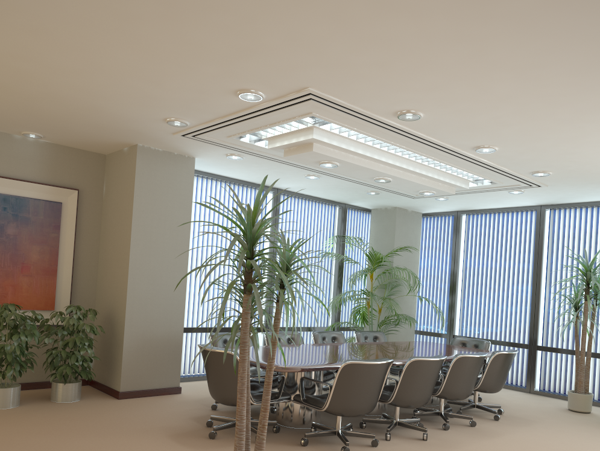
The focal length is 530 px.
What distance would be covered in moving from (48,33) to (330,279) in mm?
6740

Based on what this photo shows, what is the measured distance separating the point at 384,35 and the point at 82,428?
425cm

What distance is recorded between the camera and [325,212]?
963 cm

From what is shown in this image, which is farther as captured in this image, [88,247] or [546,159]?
[88,247]

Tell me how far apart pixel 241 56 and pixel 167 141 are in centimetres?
269

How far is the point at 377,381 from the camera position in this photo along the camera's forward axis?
475cm

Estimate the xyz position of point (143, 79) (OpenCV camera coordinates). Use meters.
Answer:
(-1.25, -1.16, 4.39)

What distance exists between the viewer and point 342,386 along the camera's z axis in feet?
15.1

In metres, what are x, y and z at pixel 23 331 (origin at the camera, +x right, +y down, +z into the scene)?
(-2.97, 1.13, 5.64)

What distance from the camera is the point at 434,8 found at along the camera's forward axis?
3.06 meters

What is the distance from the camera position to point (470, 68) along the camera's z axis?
378 cm

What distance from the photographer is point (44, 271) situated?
21.3 feet

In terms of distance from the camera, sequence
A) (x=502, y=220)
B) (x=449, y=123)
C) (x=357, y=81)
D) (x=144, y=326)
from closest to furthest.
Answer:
1. (x=357, y=81)
2. (x=449, y=123)
3. (x=144, y=326)
4. (x=502, y=220)

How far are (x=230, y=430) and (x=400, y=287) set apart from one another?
5.41 meters

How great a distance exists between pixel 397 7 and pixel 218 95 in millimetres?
2000

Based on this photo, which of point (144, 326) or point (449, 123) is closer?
point (449, 123)

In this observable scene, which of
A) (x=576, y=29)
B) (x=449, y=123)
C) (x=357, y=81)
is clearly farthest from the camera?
(x=449, y=123)

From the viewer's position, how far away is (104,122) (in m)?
5.66

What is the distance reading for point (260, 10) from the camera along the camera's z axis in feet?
10.5

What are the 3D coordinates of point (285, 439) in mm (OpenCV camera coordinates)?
(-139, 2043, 4910)

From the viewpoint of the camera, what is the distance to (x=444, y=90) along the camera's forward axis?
4207mm

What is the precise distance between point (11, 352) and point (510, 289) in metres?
7.46

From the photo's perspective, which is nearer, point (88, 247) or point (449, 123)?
point (449, 123)
